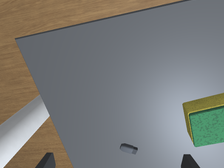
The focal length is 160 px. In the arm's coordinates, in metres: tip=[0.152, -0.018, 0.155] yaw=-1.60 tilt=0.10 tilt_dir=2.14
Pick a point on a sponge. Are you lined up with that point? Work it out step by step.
Sponge: pixel (211, 119)
Where the gripper would land: (126, 85)
Gap right in the image ≈ 0.120 m
Gap up in the image ≈ -0.030 m
Image right, in the arm's axes = (cos(yaw), sin(yaw)) = (cos(-1.60), sin(-1.60)) = (-0.029, -1.000)
Image up, in the arm's axes = (-sin(yaw), cos(yaw)) = (1.000, -0.029)
Move = gap right · image right + gap up · image up = 0.120 · (-0.029, -1.000) + (-0.030) · (1.000, -0.029) = (-0.033, -0.119) m
Target = tip + move = (0.152, -0.018) + (-0.033, -0.119) = (0.119, -0.137) m
Distance to move = √((-0.033)² + (-0.119)²) = 0.123 m
Lined up (within 0.02 m)? 0.123 ≥ 0.02, so no
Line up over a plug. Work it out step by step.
Plug: pixel (128, 148)
Where the gripper would land: (126, 85)
Gap right in the image ≈ 0.008 m
Gap up in the image ≈ -0.122 m
Image right, in the arm's axes = (cos(yaw), sin(yaw)) = (cos(-1.60), sin(-1.60)) = (-0.029, -1.000)
Image up, in the arm's axes = (-sin(yaw), cos(yaw)) = (1.000, -0.029)
Move = gap right · image right + gap up · image up = 0.008 · (-0.029, -1.000) + (-0.122) · (1.000, -0.029) = (-0.122, -0.004) m
Target = tip + move = (0.152, -0.018) + (-0.122, -0.004) = (0.030, -0.022) m
Distance to move = √((-0.122)² + (-0.004)²) = 0.122 m
Lined up already (within 0.02 m)? 0.122 ≥ 0.02, so no
